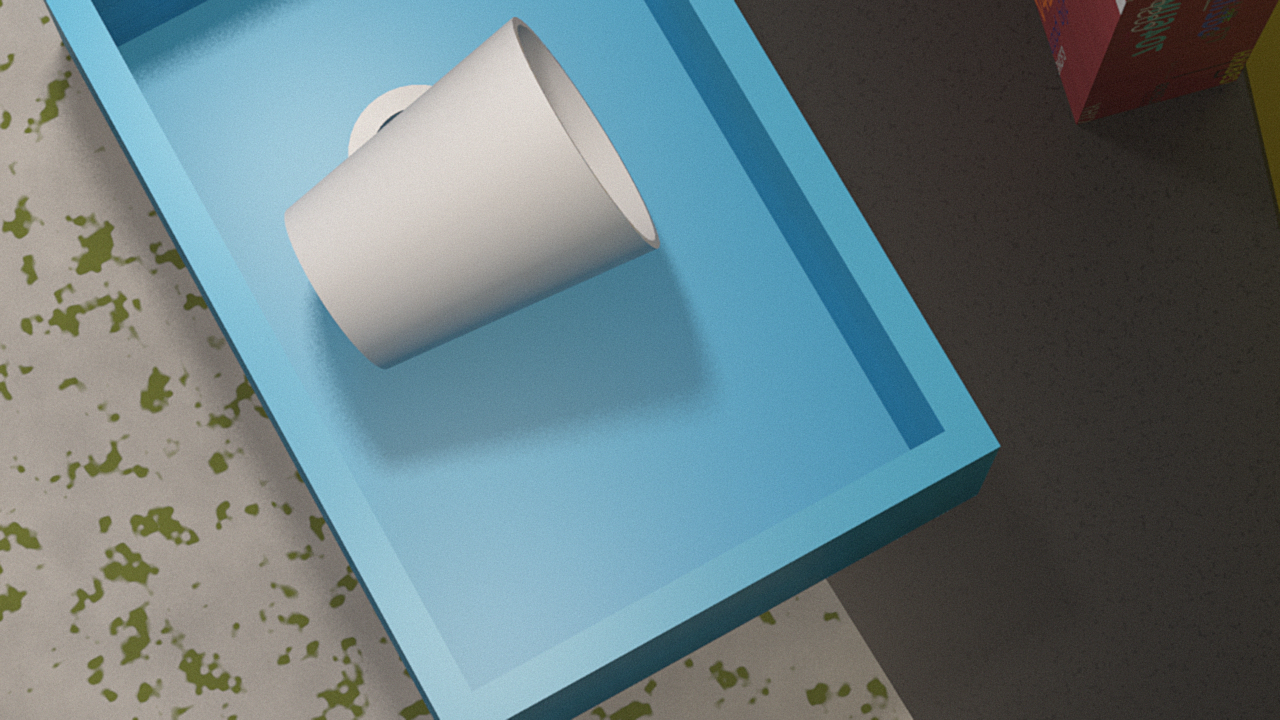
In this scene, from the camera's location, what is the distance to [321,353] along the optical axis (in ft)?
3.975

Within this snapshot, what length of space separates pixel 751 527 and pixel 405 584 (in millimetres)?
138

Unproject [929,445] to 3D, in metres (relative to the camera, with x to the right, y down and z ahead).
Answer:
(0.093, 0.028, 1.131)

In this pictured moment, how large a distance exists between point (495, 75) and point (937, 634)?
245 mm

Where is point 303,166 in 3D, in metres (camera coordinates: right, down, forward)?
(-0.118, -0.068, 1.228)

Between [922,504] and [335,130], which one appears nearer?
[922,504]

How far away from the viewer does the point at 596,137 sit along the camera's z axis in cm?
120.1

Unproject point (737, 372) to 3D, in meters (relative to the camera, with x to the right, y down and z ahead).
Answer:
(0.034, 0.004, 1.210)

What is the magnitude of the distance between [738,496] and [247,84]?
0.227 metres

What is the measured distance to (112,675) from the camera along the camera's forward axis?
3.893 ft

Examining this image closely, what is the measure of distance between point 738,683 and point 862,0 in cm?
25.0

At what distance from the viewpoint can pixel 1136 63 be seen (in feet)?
3.884

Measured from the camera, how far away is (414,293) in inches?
44.84

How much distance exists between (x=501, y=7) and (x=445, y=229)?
14.1 cm

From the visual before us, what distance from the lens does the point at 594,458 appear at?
1.203 m

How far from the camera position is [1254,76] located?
81.62 inches

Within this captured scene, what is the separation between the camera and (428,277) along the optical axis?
3.727 ft

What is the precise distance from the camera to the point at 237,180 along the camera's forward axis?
1.227 meters

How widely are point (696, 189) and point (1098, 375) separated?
0.506ft

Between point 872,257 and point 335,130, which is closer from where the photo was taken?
point 872,257
